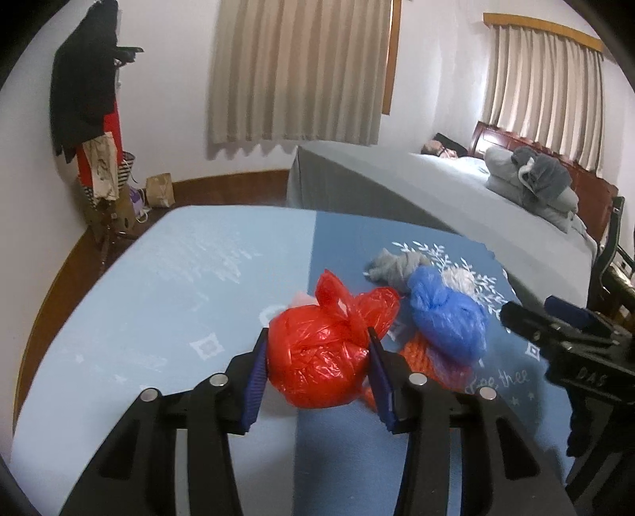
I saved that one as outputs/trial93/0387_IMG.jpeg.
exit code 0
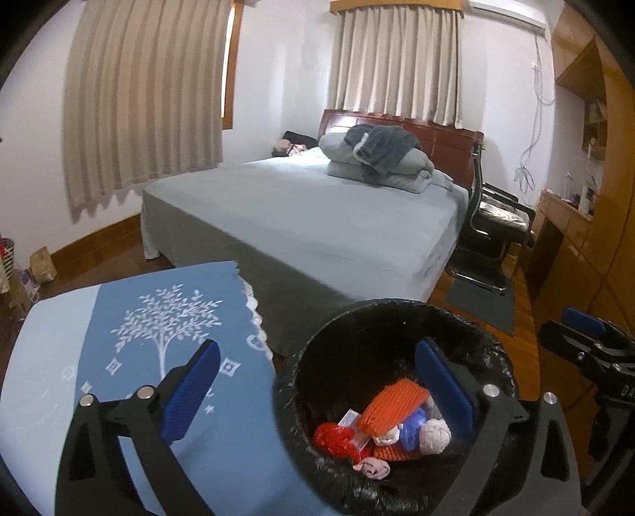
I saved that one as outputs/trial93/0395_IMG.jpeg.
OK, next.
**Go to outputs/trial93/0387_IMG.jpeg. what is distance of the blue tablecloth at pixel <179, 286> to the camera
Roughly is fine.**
232 millimeters

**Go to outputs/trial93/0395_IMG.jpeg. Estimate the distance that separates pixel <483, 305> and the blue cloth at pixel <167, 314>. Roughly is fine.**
1517 millimeters

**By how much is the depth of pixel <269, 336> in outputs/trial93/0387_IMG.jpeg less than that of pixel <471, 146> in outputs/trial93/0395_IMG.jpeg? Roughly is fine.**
1570 millimeters

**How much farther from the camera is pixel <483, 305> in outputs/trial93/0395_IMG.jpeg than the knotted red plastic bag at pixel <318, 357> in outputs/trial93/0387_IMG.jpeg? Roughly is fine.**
1108 millimeters

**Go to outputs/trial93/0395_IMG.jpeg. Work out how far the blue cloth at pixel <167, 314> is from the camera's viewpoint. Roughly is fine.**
352 millimeters

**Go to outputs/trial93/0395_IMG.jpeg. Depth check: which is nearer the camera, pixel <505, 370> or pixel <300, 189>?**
pixel <505, 370>

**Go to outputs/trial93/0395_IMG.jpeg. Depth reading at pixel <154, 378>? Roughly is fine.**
250 millimeters

